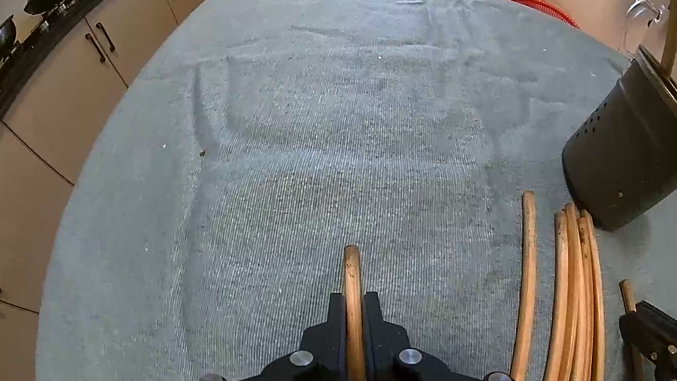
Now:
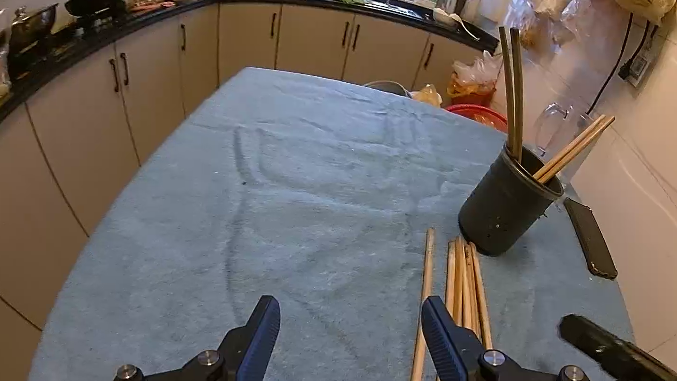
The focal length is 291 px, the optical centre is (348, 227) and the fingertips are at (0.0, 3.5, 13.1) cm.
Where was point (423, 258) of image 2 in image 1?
[520, 256]
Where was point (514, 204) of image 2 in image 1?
[659, 155]
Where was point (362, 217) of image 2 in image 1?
[407, 185]
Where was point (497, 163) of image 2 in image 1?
[632, 79]
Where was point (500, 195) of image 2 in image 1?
[638, 135]
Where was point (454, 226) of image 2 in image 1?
[558, 182]
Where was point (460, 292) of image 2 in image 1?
[574, 318]
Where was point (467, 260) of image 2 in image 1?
[584, 247]
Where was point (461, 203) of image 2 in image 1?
[562, 139]
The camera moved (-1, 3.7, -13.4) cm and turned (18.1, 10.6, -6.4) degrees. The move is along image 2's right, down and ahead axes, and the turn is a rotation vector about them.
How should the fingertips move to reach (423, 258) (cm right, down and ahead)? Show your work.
Same point in image 1: (520, 256)
Lens distortion: noticeable, but triangulation still works here
Without the rotation = (520, 256) rotated by (-18.1, -10.6, 6.4) degrees = (456, 365)
Disparity in y = 365 - 258 = 107 px
Pixels from centre = 365 - 227 = 138 px
Depth = (focal length * move down - pixels from centre * move ahead) / disparity = (291 * 3.7 - 138 * (-13.4)) / 107 = (1076.7 - (-1849.2)) / 107 = 2925.9 / 107 = 27.3 cm
Right of the camera: about 7.2 cm
Down from the camera: about 3.0 cm
From the fingertips = (right, down, depth) - fingertips = (7.2, 3.0, 27.3) - (0.0, 3.5, 13.1) = (7.2, -0.5, 14.2) cm
Would the fingertips close on that exact spot? no
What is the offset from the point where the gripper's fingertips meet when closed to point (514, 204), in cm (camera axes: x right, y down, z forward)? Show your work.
Same point in image 1: (659, 155)
Lens distortion: noticeable, but triangulation still works here
Without the rotation = (659, 155) rotated by (-18.1, -10.6, 6.4) degrees = (560, 279)
Disparity in y = 279 - 204 = 75 px
Pixels from centre = 279 - 227 = 52 px
Depth = (focal length * move down - pixels from centre * move ahead) / disparity = (291 * 3.7 - 52 * (-13.4)) / 75 = (1076.7 - (-696.8)) / 75 = 1773.5 / 75 = 23.6 cm
Right of the camera: about 15.2 cm
Down from the camera: about -2.2 cm
From the fingertips = (right, down, depth) - fingertips = (15.2, -2.2, 23.6) - (0.0, 3.5, 13.1) = (15.2, -5.7, 10.5) cm
Would the fingertips close on that exact spot? no
